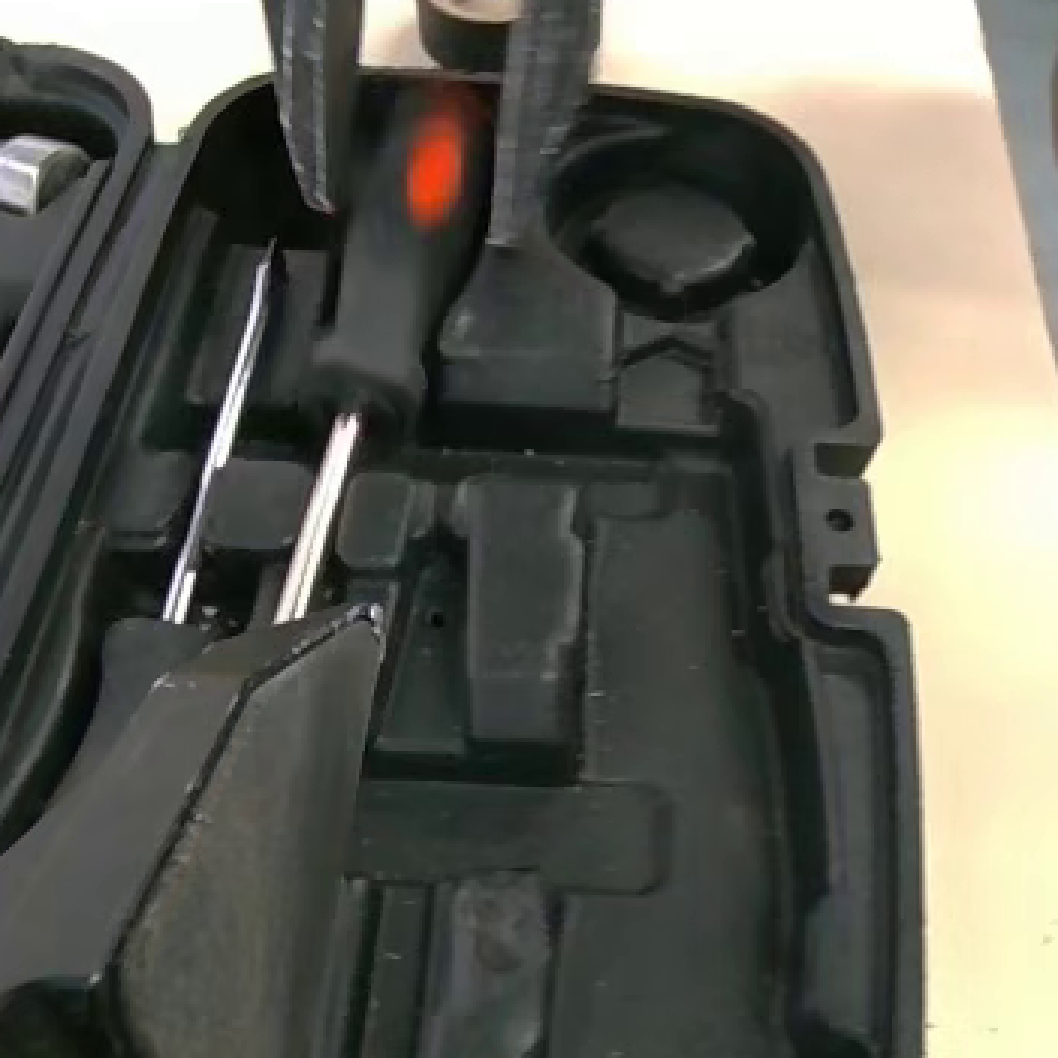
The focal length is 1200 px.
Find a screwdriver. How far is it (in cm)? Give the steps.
Pixel: (420, 206)
Opposite edges: (318, 340), (423, 368)
Size in the image = √((423 - 318)² + (368 - 340)²) = 109 px
True size ≈ 2.1 cm
Distance from the camera = focal length × true size / size in the image = 1200 × 2.1 / 109 = 23.1 cm
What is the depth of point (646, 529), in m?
0.23
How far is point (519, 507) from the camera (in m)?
0.21
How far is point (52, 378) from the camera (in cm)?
21.4
